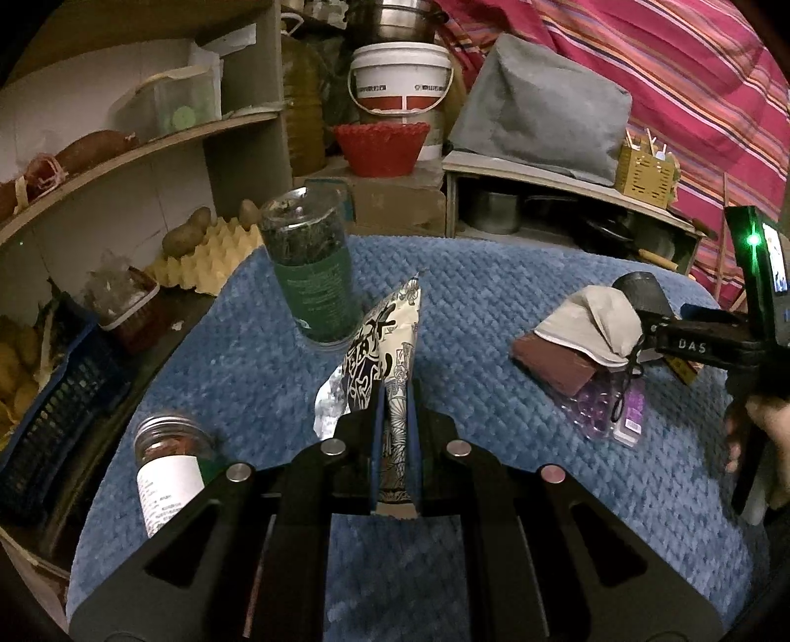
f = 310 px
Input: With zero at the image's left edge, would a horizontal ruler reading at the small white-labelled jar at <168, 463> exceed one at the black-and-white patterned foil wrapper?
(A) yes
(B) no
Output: B
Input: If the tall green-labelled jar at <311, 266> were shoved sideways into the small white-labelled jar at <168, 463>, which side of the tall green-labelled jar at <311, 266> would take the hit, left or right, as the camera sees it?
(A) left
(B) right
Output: A
